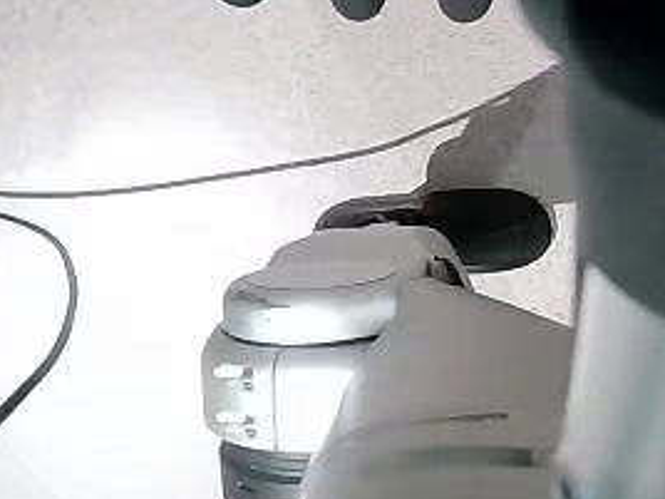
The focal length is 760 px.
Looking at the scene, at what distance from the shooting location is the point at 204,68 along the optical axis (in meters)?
0.612

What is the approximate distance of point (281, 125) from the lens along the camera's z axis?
60.8 centimetres

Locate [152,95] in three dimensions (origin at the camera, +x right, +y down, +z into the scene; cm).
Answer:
(-14.5, -12.5, 62.2)

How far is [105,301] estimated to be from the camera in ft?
2.155

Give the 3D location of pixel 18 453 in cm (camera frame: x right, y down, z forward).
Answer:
(-26.6, 17.3, 68.4)

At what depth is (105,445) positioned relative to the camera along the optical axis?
670mm

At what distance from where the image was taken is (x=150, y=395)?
2.161 ft

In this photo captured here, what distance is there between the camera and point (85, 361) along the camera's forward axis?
0.666 metres

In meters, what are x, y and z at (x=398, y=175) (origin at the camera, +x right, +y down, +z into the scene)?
(0.054, -0.061, 0.610)

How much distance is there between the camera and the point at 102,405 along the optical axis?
26.28 inches

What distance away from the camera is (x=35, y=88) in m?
0.636

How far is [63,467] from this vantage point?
678 mm
